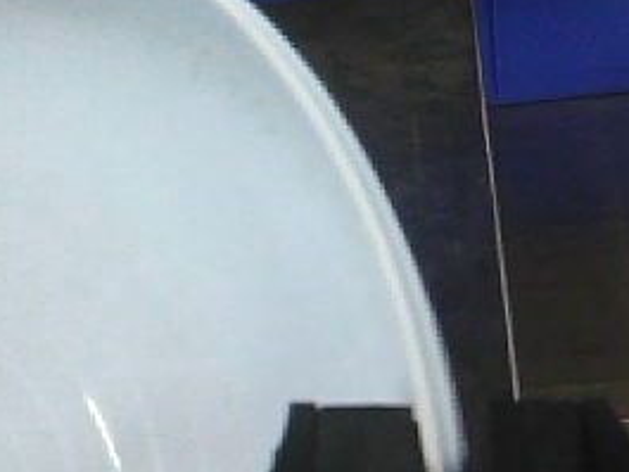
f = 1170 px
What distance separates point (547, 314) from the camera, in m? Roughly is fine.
0.99 metres
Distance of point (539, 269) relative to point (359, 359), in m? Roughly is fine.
0.91 metres
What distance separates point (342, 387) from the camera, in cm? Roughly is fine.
15 centimetres
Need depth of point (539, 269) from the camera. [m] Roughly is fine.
1.03 metres
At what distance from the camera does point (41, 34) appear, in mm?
173 millimetres
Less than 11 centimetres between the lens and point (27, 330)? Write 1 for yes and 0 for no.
0
